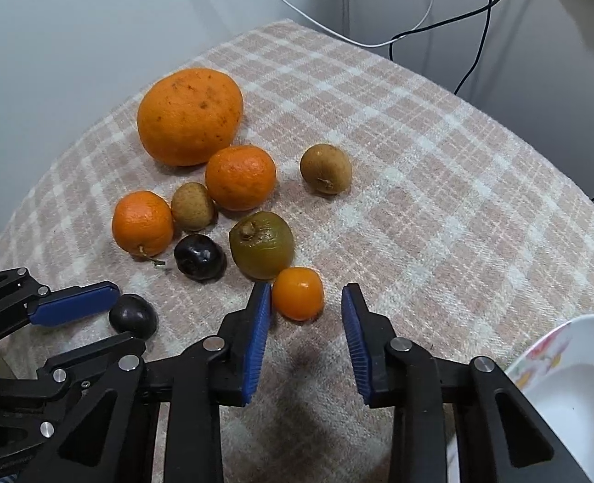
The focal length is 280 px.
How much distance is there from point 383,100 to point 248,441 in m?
0.237

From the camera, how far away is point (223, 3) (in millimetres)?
233

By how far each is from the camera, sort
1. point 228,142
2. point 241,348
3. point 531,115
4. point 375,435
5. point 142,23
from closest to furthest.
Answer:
point 241,348
point 375,435
point 228,142
point 142,23
point 531,115

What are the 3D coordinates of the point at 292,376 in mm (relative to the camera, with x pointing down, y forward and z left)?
(62, 120, 2)

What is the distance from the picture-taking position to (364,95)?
0.645 ft

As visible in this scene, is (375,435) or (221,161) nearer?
(375,435)

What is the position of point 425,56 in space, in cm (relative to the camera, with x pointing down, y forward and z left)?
(-26.5, 31.6, -18.8)

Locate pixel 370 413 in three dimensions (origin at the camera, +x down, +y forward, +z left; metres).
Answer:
(0.079, 0.109, -0.032)

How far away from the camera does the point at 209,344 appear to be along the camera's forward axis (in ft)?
0.260

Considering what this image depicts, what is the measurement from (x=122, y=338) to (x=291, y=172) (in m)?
0.134

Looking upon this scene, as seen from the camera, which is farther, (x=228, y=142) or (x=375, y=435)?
(x=228, y=142)

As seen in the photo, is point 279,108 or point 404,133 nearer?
point 404,133

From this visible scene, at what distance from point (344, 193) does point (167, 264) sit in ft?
0.359

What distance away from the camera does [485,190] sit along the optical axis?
15.0 cm

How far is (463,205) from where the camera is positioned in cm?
14.8

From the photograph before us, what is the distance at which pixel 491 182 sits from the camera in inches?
6.00

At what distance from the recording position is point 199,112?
0.146 meters

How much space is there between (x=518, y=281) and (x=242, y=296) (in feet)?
0.500

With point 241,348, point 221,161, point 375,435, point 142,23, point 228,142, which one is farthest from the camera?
point 142,23

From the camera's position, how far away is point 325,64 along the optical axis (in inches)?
8.75

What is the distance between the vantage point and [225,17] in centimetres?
24.9

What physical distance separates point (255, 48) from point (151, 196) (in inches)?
8.54

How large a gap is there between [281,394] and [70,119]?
0.313 m
